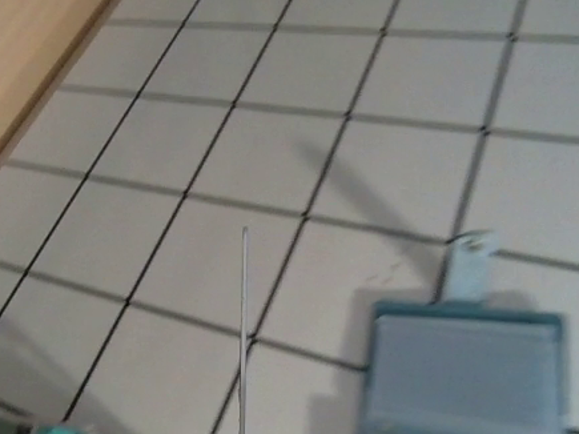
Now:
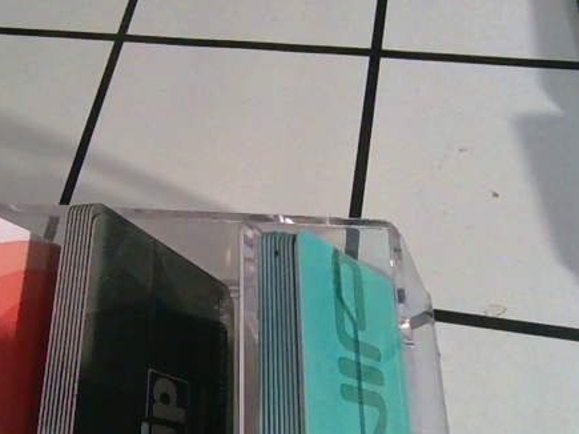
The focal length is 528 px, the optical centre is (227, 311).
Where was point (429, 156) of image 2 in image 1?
[259, 411]
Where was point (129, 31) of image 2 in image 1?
[133, 299]
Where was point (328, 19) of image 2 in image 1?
[235, 311]
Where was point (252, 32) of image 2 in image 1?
[194, 312]
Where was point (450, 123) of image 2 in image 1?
[277, 392]
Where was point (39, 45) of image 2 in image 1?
[87, 299]
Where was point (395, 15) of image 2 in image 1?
[272, 315]
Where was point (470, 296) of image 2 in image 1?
out of view
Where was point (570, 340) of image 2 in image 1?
out of view
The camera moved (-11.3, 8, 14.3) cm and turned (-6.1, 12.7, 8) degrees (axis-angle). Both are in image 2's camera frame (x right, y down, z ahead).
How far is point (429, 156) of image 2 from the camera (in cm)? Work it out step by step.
In image 1: (259, 411)
Lens distortion: small
Corrected for the turn = (259, 411) rotated by (6.1, -12.7, -8) degrees = (152, 357)
Shift in x = 152 - 429 = -277 px
Pixels from centre = 152 - 227 = -75 px
Depth = (focal length · move right - pixels from centre · move ahead) / shift = (528 · (-11.3) - (-75) · 14.3) / (-277) = (-5966.4 - (-1072.5)) / (-277) = -4893.9 / (-277) = 17.7 cm
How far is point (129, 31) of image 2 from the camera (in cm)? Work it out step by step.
In image 1: (133, 299)
Lens distortion: small
Corrected for the turn = (133, 299) rotated by (6.1, -12.7, -8) degrees = (-1, 262)
Shift in y = 262 - 31 = 231 px
Pixels from centre = 262 - 311 = -49 px
Depth = (focal length · move down - pixels from centre · move ahead) / shift = (528 · 8 - (-49) · 14.3) / 231 = (4224 - (-700.7)) / 231 = 4924.7 / 231 = 21.3 cm
